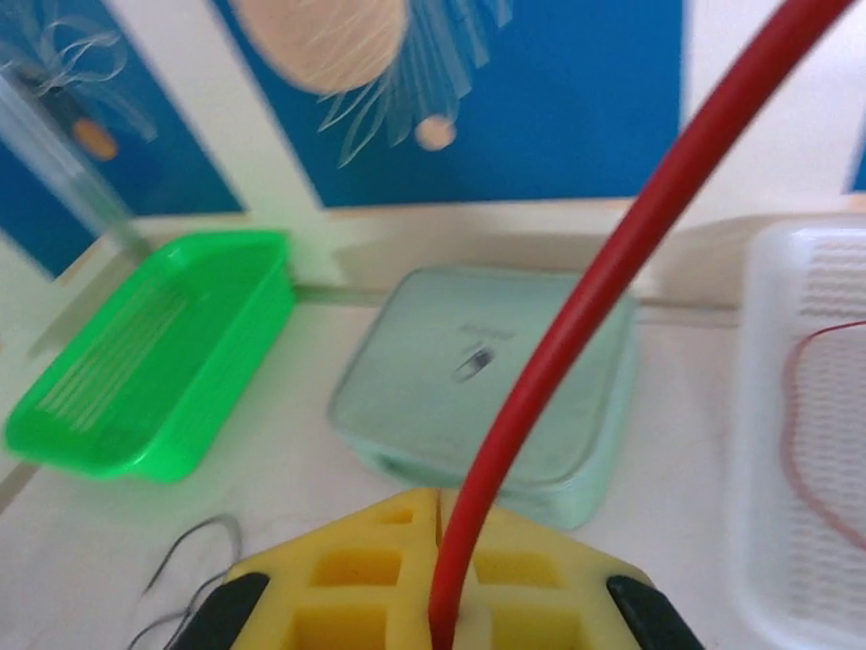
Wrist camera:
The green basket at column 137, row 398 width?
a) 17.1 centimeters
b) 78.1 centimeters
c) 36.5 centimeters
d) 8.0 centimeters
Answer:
c
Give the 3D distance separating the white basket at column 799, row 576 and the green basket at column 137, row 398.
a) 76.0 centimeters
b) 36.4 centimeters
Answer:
a
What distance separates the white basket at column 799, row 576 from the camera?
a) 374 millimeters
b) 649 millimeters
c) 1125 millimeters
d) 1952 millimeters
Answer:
a
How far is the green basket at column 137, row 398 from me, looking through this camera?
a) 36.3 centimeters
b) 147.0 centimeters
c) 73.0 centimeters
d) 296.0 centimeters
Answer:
c
